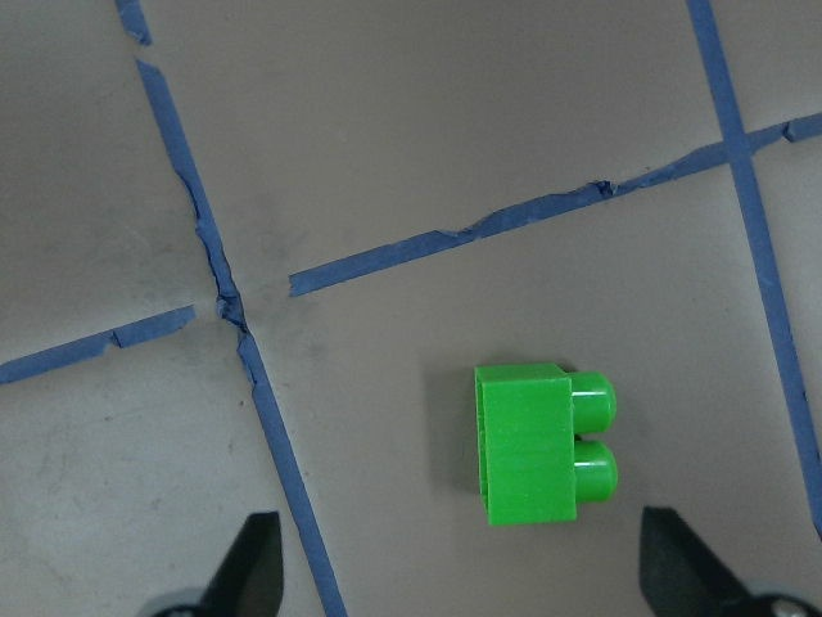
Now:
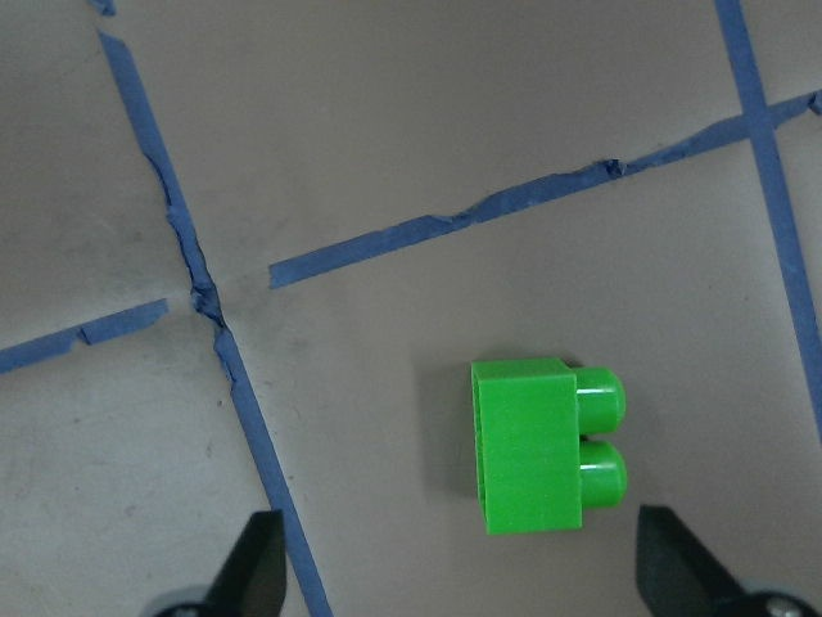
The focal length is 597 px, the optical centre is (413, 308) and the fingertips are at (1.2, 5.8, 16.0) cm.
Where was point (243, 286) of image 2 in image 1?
[265, 294]
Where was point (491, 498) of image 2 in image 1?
[493, 492]
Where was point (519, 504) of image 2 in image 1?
[518, 498]
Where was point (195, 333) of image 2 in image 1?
[220, 338]
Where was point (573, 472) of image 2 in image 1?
[568, 469]
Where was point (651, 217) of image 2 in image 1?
[640, 234]
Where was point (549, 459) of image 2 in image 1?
[547, 457]
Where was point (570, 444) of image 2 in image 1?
[566, 442]
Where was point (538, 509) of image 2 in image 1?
[536, 503]
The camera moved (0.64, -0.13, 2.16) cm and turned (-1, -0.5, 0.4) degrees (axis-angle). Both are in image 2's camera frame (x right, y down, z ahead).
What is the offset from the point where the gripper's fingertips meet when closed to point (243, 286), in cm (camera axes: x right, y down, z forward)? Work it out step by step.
In image 1: (265, 294)
Lens distortion: small
Without the rotation = (265, 294) rotated by (1, 0.5, -0.4) degrees = (270, 285)
Disparity in x = 270 − 243 = 27 px
Pixels from centre = 270 − 413 = -143 px
Depth = (focal length × move right − pixels from centre × move ahead) / disparity = (597 × 0.64 − (-143) × 2.16) / 27 = (382.08 − (-308.88)) / 27 = 690.96 / 27 = 25.6 cm
Right of the camera = (x − centre x) × depth / focal length = (243 − 413) × 25.6 / 597 = -7.3 cm
Down from the camera = (y − centre y) × depth / focal length = (286 − 308) × 25.6 / 597 = -0.9 cm
Offset = (right, down, depth) − fingertips = (-7.3, -0.9, 25.6) − (1.2, 5.8, 16.0) = (-8.5, -6.7, 9.6) cm
Between the fingers? no
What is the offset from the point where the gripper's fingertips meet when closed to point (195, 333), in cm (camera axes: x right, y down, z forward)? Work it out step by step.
In image 1: (220, 338)
Lens distortion: small
Without the rotation = (220, 338) rotated by (1, 0.5, -0.4) degrees = (226, 329)
Disparity in x = 226 − 195 = 31 px
Pixels from centre = 226 − 413 = -187 px
Depth = (focal length × move right − pixels from centre × move ahead) / disparity = (597 × 0.64 − (-187) × 2.16) / 31 = (382.08 − (-403.92)) / 31 = 786 / 31 = 25.4 cm
Right of the camera = (x − centre x) × depth / focal length = (195 − 413) × 25.4 / 597 = -9.3 cm
Down from the camera = (y − centre y) × depth / focal length = (333 − 308) × 25.4 / 597 = 1.1 cm
Offset = (right, down, depth) − fingertips = (-9.3, 1.1, 25.4) − (1.2, 5.8, 16.0) = (-10.5, -4.7, 9.4) cm
Between the fingers? no
